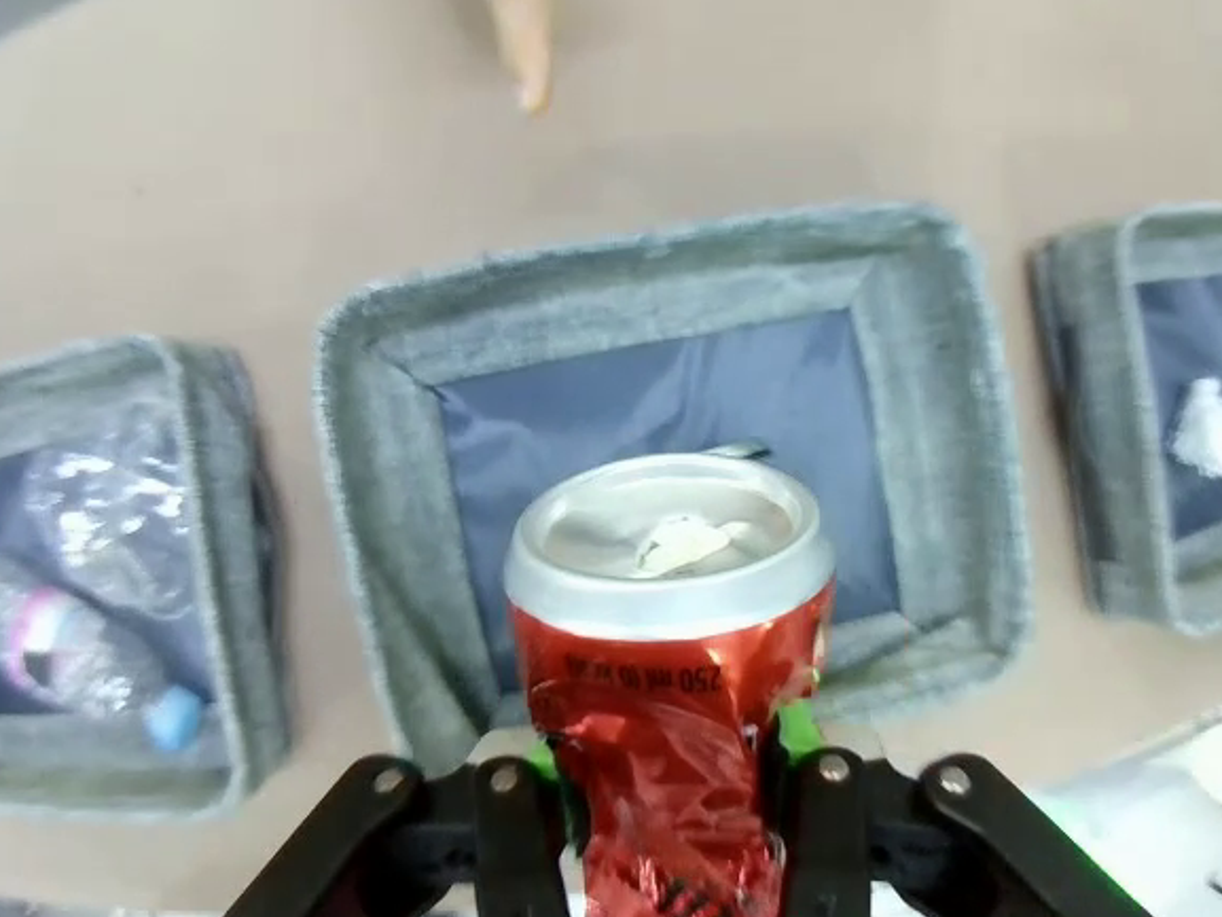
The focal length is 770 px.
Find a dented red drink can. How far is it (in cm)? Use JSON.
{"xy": [668, 577], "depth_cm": 10.4}
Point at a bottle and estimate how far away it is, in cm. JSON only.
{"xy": [56, 649], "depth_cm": 30.6}
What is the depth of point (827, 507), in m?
0.380
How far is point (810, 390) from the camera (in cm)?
37.9
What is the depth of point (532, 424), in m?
0.366
